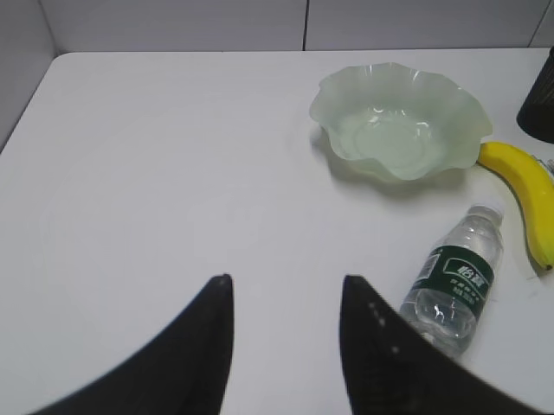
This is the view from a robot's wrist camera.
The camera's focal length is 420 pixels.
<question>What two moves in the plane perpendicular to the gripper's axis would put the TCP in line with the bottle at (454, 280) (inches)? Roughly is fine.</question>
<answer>5 to the right / 4 down</answer>
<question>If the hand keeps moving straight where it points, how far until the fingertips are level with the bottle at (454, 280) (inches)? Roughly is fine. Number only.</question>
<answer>8</answer>
